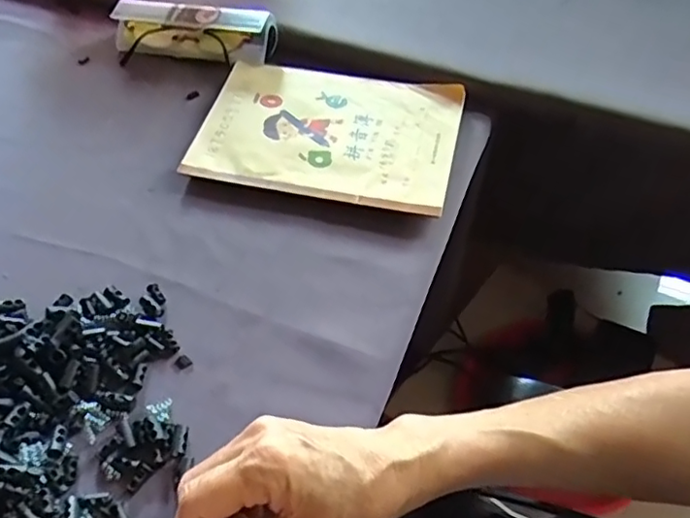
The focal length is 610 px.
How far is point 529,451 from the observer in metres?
0.313

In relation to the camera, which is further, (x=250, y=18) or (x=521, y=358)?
(x=521, y=358)

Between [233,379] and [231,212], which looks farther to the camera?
[231,212]

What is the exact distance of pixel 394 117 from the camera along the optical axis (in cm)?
51.9

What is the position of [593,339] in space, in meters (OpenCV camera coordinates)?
(0.316, 0.102, 0.774)

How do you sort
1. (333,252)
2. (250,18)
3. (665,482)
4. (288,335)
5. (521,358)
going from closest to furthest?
1. (665,482)
2. (288,335)
3. (333,252)
4. (250,18)
5. (521,358)

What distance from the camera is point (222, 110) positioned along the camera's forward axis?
1.730 feet

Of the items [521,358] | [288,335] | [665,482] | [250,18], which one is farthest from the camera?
[521,358]

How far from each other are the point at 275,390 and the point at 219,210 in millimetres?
158

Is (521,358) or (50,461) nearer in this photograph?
(50,461)

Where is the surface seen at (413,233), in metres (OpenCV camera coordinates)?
(0.051, -0.019, 0.454)

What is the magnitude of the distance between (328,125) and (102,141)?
0.644 feet

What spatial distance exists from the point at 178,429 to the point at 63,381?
0.260 ft

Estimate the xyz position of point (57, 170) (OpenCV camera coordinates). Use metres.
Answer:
(-0.237, -0.073, 0.498)

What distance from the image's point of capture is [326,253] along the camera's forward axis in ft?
1.483

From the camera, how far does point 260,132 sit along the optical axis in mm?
506

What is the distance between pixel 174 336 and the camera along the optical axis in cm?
40.0

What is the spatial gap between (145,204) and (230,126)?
0.099m

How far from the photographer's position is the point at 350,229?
18.14 inches

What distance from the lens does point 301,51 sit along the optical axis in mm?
576

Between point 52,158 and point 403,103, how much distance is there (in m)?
0.302

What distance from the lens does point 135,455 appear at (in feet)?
1.147

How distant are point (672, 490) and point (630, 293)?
2.427 feet
